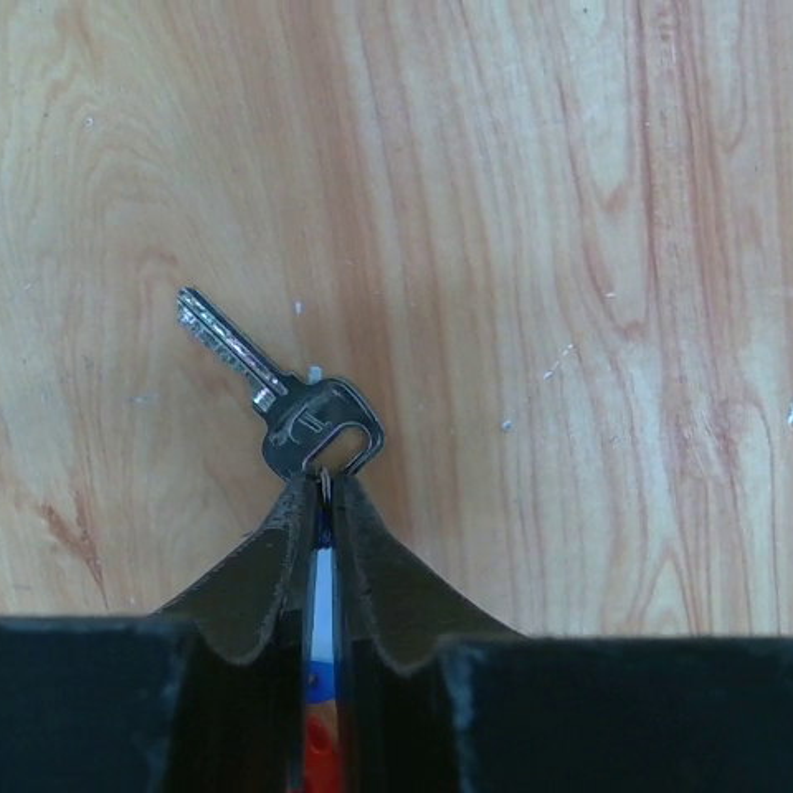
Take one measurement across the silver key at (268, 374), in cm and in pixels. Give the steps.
Actual size ~ 5.0 cm
Edge pixels: (199, 290), (351, 473)
Size in pixels = sqrt((351 - 199)**2 + (473 - 290)**2) = 238 px
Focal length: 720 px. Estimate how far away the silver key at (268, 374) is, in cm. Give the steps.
Distance = focal length * actual size / size in pixels = 720 * 5.0 / 238 = 15.1 cm
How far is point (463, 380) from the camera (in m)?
0.146
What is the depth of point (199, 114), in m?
0.141
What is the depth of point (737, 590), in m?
0.147
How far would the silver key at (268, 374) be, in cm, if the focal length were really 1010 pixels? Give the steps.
Distance = focal length * actual size / size in pixels = 1010 * 5.0 / 238 = 21.2 cm
